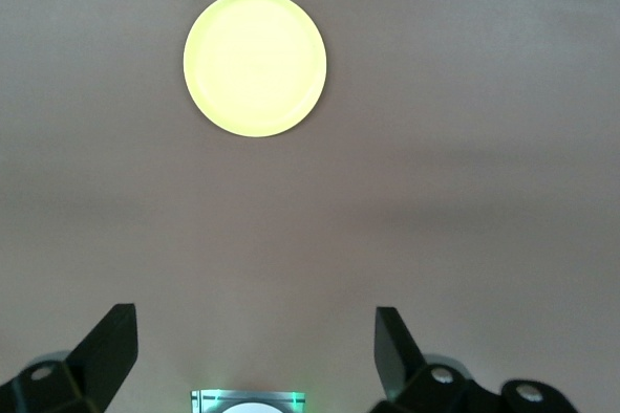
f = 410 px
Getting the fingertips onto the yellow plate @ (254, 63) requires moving one inch left, six inches up and sixteen inches forward.
